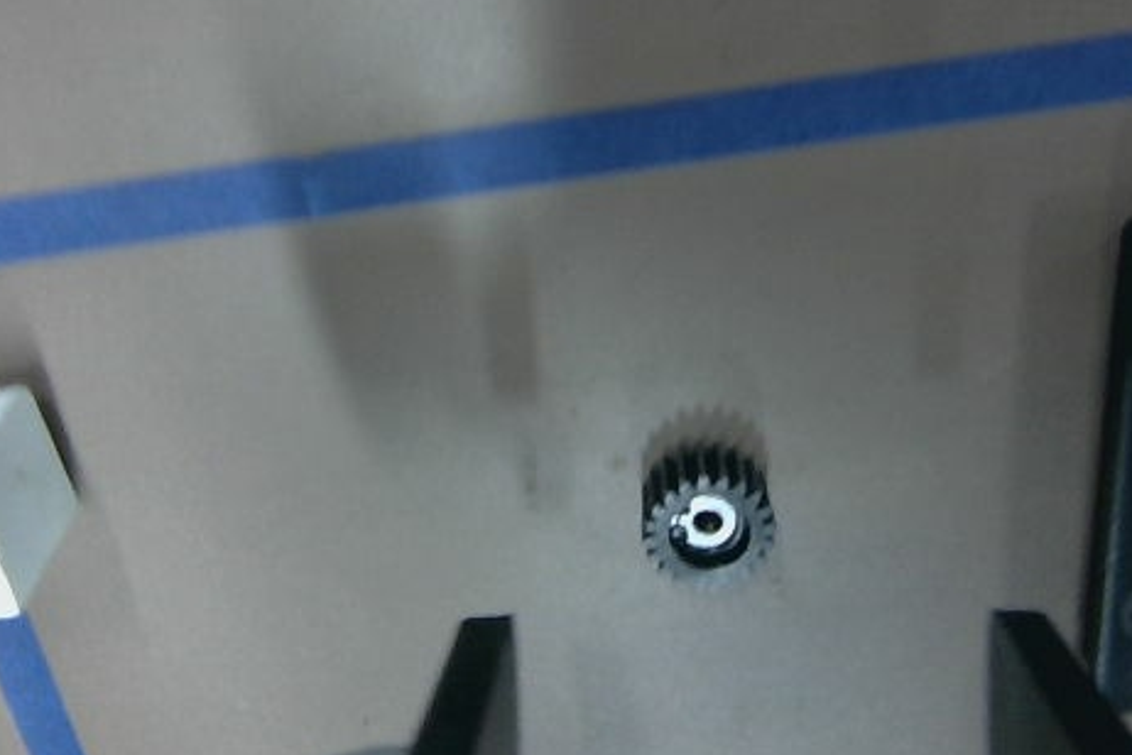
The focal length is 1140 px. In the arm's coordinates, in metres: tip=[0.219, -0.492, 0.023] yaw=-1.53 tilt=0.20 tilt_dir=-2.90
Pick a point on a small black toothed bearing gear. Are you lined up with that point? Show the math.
Small black toothed bearing gear: at (706, 489)
Spot straight below the gripper: (729, 553)
Offset right in the image ≈ -0.004 m
Offset up in the image ≈ 0.012 m
Image right, in the arm's axes = (cos(yaw), sin(yaw)) = (cos(-1.53), sin(-1.53)) = (0.041, -0.999)
Image up, in the arm's axes = (-sin(yaw), cos(yaw)) = (0.999, 0.041)
Move = offset right × image right + offset up × image up = -0.004 × (0.041, -0.999) + 0.012 × (0.999, 0.041) = (0.012, 0.004) m
Target = tip + move = (0.219, -0.492) + (0.012, 0.004) = (0.231, -0.488) m
Length of the move = √(0.012² + 0.004²) = 0.013 m
Lined up (within 0.02 m)? 0.013 < 0.02, so yes
